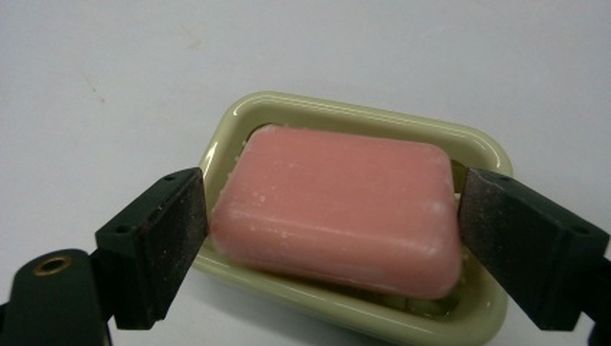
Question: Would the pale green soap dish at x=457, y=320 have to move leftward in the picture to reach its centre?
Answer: yes

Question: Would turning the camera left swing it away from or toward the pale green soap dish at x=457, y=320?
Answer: away from

